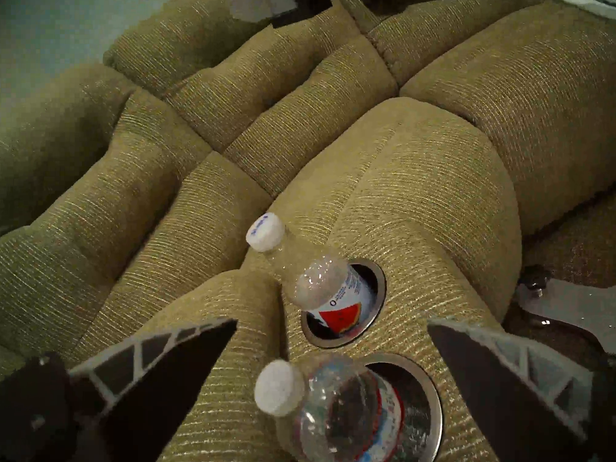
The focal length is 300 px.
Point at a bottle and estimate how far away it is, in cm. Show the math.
Position in the image: (318, 279)
Edges: (288, 299), (327, 248)
Size in the image = √((327 - 288)² + (299 - 248)²) = 64 px
Real size ≈ 6.1 cm
Distance from the camera = focal length × real size / size in the image = 300 × 6.1 / 64 = 28.6 cm
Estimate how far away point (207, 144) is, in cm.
79.7
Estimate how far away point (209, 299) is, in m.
0.320
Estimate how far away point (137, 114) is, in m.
0.674
